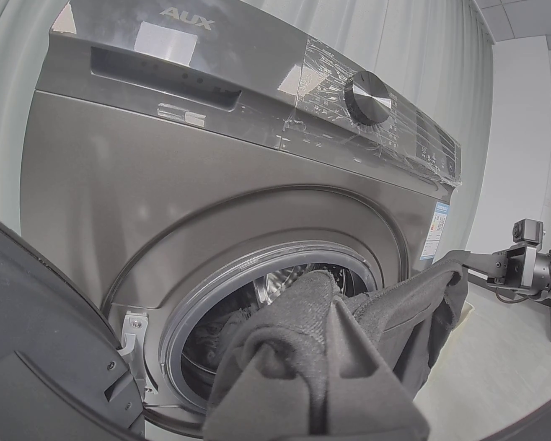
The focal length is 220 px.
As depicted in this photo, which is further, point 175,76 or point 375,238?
point 375,238

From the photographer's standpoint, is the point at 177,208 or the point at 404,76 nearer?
the point at 177,208

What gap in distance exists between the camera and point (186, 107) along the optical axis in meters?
0.148

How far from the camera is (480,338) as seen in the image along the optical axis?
907mm

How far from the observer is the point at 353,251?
27.4 cm

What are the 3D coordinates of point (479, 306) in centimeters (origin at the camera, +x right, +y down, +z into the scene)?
(161.3, 80.9, 128.8)

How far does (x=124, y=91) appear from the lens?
0.128 m

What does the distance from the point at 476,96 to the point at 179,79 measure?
94.11 inches

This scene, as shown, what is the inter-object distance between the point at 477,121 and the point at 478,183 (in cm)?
66.3

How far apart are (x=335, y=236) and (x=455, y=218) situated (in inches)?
76.91

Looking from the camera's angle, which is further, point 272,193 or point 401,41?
point 401,41

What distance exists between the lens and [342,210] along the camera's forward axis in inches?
9.64

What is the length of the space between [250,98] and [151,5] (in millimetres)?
112

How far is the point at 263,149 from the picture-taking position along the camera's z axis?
0.180 m

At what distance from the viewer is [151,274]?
7.47 inches

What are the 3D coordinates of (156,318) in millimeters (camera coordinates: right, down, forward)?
(-120, 100, 204)

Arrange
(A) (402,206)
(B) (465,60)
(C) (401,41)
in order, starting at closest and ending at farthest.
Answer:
(A) (402,206)
(C) (401,41)
(B) (465,60)

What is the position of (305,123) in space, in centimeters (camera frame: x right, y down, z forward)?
(2.5, -8.7, 18.1)

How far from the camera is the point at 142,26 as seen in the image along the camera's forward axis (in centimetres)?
10.8

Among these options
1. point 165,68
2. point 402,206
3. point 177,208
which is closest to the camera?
point 165,68

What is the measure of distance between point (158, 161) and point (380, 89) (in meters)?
0.228

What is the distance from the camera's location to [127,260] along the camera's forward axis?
0.173 metres

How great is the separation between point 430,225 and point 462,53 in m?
1.937
